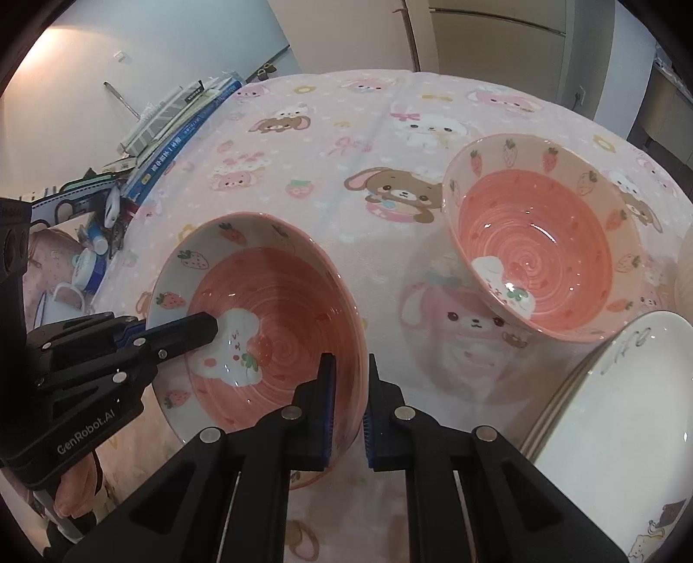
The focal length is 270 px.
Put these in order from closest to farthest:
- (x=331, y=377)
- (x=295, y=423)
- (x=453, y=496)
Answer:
(x=453, y=496), (x=295, y=423), (x=331, y=377)

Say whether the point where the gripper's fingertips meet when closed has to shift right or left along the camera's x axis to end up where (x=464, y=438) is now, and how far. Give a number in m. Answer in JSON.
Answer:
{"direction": "right", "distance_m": 0.035}

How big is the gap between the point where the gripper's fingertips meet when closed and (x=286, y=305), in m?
0.048

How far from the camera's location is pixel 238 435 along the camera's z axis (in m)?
0.068

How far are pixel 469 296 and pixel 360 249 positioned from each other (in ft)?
0.259

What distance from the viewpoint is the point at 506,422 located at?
0.385ft

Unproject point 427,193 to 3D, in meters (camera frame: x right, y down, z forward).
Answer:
(0.061, -0.074, 0.184)

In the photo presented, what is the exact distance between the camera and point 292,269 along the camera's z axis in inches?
5.35

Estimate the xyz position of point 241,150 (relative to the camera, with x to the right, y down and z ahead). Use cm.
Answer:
(-12.9, -17.6, 27.7)

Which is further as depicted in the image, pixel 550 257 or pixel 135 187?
pixel 135 187

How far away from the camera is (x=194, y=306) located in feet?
0.439

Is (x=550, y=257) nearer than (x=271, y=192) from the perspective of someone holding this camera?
Yes

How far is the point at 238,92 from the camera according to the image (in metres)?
0.351

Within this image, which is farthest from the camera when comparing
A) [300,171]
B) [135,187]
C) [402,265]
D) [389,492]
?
[135,187]

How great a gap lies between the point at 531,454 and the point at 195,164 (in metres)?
0.452

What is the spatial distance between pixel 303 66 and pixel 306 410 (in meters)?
1.946

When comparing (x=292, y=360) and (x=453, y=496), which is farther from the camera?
(x=292, y=360)

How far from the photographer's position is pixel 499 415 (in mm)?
120

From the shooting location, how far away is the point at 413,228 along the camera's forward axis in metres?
0.177

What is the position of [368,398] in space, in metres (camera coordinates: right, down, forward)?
(0.008, 0.035, 0.084)

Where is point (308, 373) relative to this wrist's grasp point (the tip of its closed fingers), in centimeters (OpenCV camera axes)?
(-2.2, 0.8, 1.2)

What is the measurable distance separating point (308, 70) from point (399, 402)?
1943 millimetres

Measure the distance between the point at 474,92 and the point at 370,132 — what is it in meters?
0.152

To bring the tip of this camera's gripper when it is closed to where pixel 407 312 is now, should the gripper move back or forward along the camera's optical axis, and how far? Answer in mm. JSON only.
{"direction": "forward", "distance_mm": 28}

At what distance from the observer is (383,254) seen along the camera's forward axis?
17.5cm

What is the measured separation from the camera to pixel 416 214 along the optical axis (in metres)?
0.180

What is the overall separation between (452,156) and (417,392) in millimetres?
186
